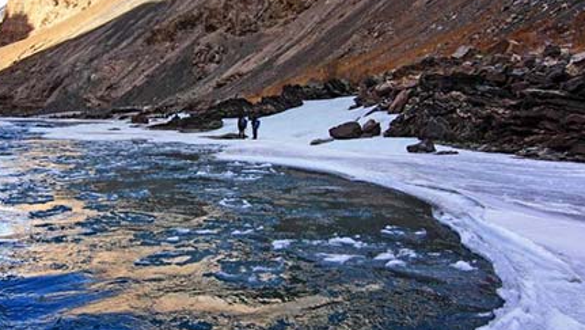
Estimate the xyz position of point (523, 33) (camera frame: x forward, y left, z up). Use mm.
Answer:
(23731, -9258, 5397)

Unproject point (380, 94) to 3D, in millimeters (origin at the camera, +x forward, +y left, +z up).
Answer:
(22325, -3423, 2838)

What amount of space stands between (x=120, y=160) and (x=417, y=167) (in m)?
8.11

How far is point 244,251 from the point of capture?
5.66 meters

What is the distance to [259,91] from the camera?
124 feet

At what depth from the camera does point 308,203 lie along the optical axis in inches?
338

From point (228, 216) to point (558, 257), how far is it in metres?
3.99

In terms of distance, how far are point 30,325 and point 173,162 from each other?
11.2 m

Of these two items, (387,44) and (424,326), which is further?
(387,44)

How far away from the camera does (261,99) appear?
3097cm

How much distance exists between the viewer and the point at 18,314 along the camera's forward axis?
364 centimetres

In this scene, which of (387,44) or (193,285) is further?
(387,44)

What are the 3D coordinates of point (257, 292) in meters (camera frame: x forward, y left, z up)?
(4.39, 0.30, -1.05)

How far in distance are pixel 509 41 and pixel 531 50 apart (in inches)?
43.6

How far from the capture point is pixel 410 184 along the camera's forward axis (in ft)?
32.9

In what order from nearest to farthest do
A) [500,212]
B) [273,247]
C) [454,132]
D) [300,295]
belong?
1. [300,295]
2. [273,247]
3. [500,212]
4. [454,132]

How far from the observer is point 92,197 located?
884 centimetres

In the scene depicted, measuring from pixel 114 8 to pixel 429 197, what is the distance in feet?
248

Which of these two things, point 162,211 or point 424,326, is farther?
point 162,211

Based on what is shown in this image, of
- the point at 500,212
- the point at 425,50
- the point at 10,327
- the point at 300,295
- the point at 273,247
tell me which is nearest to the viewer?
the point at 10,327

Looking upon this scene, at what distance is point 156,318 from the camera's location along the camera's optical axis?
3.73 m

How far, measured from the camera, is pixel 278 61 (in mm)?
42128

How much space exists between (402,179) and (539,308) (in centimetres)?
669
